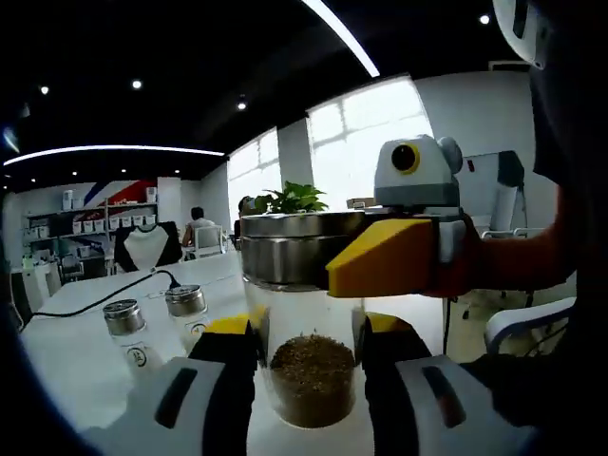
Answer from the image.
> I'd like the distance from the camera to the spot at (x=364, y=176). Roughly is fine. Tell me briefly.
2.5 meters, roughly.
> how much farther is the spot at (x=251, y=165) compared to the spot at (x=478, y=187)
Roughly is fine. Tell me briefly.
Around 2.3 meters deeper.
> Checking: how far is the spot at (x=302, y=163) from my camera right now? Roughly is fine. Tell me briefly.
Around 2.9 meters.
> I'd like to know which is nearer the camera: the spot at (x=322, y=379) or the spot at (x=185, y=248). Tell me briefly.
That would be the spot at (x=322, y=379).
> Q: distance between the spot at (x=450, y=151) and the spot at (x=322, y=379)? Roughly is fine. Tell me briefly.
Somewhere around 0.2 meters.
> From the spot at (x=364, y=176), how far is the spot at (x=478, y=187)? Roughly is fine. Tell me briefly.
They're about 1.4 meters apart.
